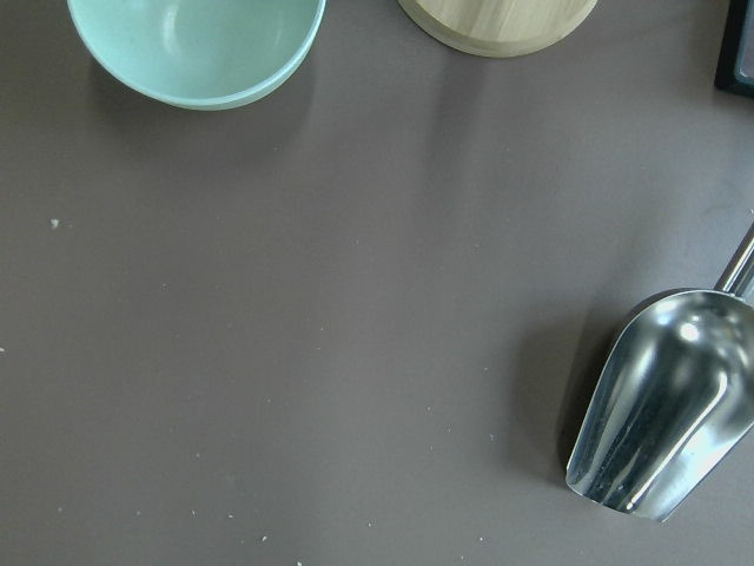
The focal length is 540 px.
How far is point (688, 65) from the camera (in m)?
0.356
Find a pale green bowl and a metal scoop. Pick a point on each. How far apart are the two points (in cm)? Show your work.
Pale green bowl: at (190, 53), depth ≈ 32.8 cm
Metal scoop: at (672, 406), depth ≈ 32.7 cm
Offset across the image ≈ 35.9 cm
Depth offset = 32.8 − 32.7 = 0.1 cm
Total distance = √(offset across the image² + depth offset²) = √(35.9² + 0.1²) = 35.9 cm
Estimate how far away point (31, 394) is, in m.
0.326
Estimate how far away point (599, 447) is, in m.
0.331
